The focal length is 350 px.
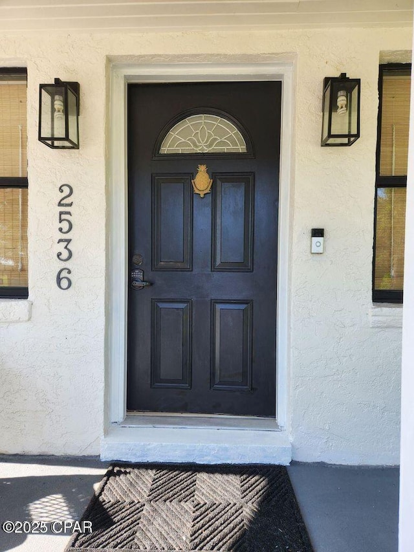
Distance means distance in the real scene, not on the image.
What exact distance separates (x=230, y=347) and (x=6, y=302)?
5.23 ft

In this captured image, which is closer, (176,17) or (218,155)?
(176,17)

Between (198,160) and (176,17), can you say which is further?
(198,160)

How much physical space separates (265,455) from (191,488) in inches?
21.1

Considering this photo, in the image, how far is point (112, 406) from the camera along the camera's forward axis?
2.49 m

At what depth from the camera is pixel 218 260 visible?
2562 mm

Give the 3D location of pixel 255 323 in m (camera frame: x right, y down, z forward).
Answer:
(0.36, 0.35, 2.57)

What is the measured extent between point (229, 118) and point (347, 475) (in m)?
2.53

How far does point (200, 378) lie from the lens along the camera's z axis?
103 inches

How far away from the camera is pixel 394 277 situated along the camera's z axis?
2.41 m

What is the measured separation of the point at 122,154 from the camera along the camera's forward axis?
243cm

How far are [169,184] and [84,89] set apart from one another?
0.81m

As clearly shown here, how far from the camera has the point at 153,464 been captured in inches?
90.3

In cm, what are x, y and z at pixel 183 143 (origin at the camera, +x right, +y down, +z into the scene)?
(-17, -96, 253)

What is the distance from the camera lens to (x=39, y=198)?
2.34m

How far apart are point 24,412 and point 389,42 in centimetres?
340

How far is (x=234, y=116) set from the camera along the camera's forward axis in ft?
8.16

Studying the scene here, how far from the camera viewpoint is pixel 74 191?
2.31 metres

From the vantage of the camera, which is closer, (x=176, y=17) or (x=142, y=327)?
(x=176, y=17)

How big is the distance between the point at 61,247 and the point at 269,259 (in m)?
1.45

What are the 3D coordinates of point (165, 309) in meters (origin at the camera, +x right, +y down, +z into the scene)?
(-0.31, 0.25, 2.61)
